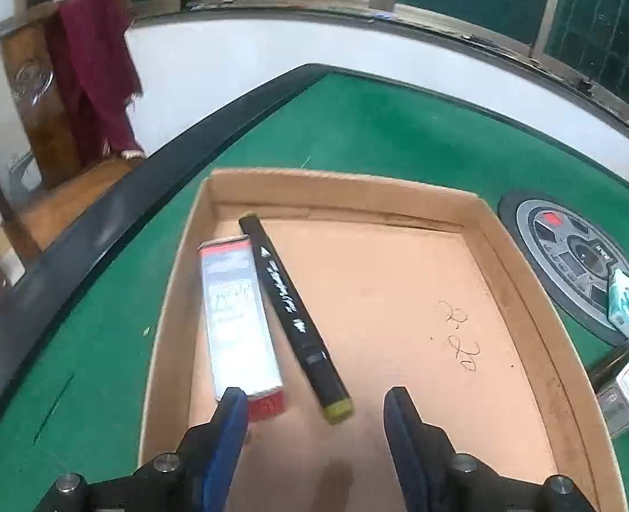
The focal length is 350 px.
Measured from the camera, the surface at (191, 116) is 1448 millimetres away.
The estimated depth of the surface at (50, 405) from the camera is 110 millimetres.
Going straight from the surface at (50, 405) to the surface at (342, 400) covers 130 millimetres.
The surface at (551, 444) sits 122 millimetres from the camera.
